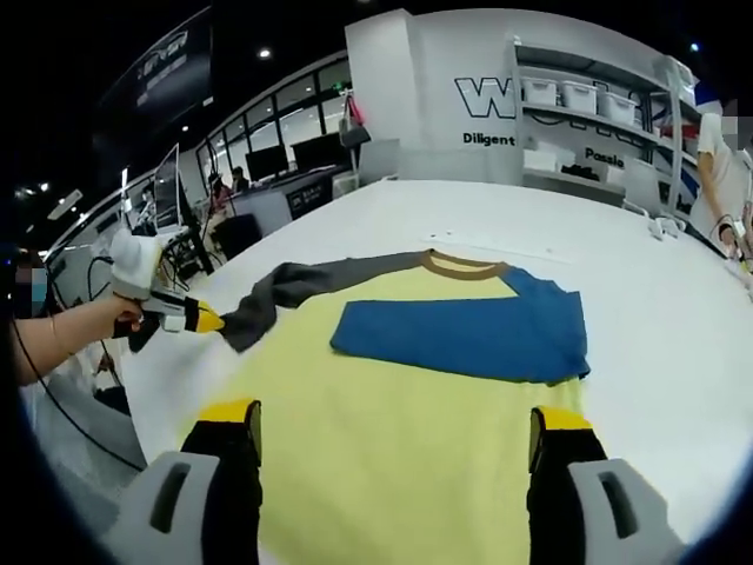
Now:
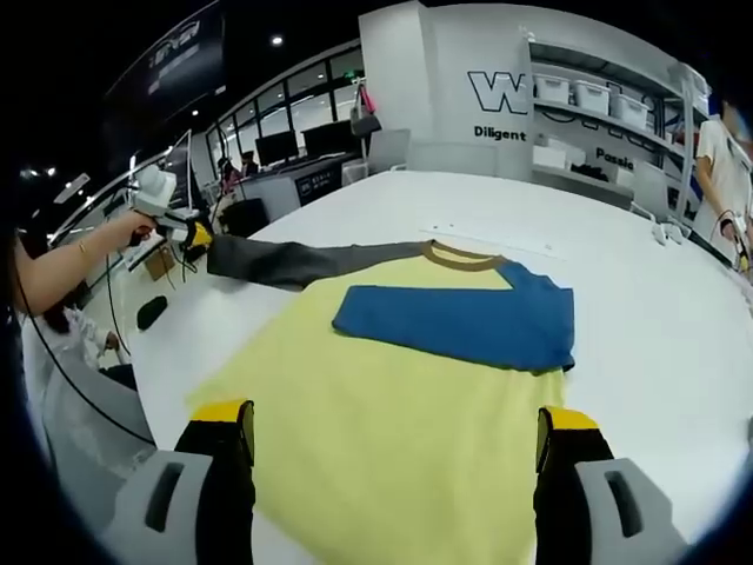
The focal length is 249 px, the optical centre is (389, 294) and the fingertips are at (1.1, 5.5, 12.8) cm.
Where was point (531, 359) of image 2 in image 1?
[544, 370]
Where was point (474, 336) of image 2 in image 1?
[483, 348]
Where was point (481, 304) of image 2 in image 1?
[487, 314]
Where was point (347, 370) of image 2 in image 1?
[349, 393]
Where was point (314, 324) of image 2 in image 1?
[311, 344]
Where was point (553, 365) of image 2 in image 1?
[568, 374]
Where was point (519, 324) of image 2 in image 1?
[529, 333]
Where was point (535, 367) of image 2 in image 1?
[550, 378]
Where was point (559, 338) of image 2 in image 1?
[571, 345]
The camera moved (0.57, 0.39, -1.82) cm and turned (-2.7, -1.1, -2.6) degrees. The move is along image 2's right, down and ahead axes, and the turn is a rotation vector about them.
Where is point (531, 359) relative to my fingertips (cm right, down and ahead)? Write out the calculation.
In image 1: (544, 370)
Lens distortion: too large to triangulate
Depth ≈ 21.4 cm
Right of the camera ≈ 14.1 cm
Down from the camera ≈ 6.5 cm
From the fingertips = (right, down, depth) − fingertips = (14.1, 6.5, 21.4) − (1.1, 5.5, 12.8) = (13.0, 1.0, 8.6) cm
If I closed now, would that point be between the fingertips? no
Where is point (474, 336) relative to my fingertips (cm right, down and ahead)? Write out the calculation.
In image 1: (483, 348)
Lens distortion: too large to triangulate
Depth ≈ 25.2 cm
Right of the camera ≈ 9.1 cm
Down from the camera ≈ 4.4 cm
From the fingertips = (right, down, depth) − fingertips = (9.1, 4.4, 25.2) − (1.1, 5.5, 12.8) = (8.0, -1.1, 12.4) cm
If I closed now, would that point be between the fingertips? no
